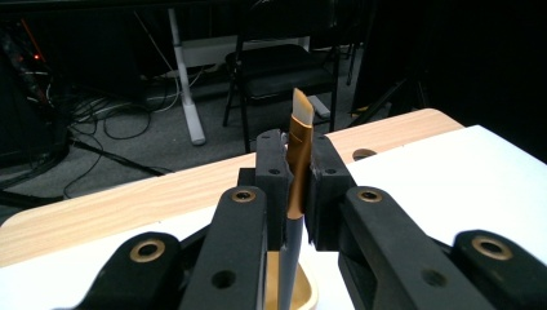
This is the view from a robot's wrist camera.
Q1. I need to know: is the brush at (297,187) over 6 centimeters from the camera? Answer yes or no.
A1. Yes.

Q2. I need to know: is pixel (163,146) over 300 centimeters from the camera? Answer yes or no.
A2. No.

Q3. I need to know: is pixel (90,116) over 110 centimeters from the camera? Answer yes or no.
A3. Yes.

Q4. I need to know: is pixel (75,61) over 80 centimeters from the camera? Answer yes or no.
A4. Yes.

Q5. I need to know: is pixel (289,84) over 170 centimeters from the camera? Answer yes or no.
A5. No.

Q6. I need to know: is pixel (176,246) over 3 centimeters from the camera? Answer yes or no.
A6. Yes.

